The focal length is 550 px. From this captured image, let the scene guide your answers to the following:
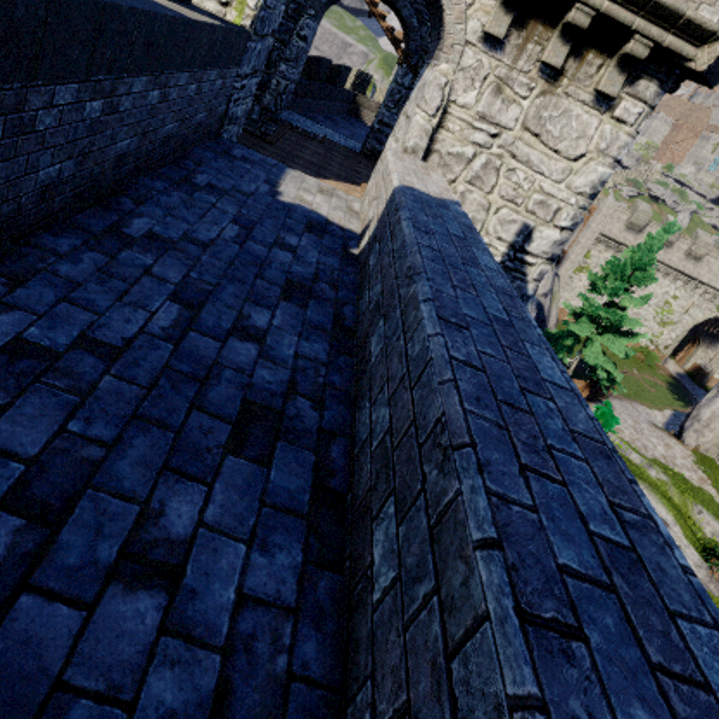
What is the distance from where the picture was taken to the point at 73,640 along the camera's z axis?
200cm

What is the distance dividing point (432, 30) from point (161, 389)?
900cm

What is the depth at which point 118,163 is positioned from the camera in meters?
5.01

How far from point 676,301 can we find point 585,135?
48326 millimetres

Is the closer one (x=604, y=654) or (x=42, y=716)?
(x=604, y=654)

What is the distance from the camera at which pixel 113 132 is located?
4565mm

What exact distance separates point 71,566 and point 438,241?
3.64 meters

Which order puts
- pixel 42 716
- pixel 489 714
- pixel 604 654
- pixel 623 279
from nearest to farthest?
pixel 489 714
pixel 604 654
pixel 42 716
pixel 623 279

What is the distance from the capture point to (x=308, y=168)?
466 inches

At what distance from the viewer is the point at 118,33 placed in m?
3.85

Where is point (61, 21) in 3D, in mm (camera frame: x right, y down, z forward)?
(-1790, -2031, 3076)

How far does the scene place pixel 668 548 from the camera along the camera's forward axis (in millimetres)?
2212

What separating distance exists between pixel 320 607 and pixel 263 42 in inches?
370

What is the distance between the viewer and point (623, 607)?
5.90ft

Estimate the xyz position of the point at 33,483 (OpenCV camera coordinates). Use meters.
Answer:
(-1.43, 0.53, 2.40)

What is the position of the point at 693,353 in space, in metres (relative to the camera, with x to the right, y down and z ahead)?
(32.45, -0.87, 55.68)

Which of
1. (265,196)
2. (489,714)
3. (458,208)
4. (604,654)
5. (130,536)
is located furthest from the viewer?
(265,196)

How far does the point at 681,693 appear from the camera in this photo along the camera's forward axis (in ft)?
5.29

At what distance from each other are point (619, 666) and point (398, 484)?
1129mm

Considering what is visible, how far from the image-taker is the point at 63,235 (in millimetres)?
4107

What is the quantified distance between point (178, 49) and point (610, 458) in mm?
5330

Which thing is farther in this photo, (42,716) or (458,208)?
(458,208)

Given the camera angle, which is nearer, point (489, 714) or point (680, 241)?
point (489, 714)
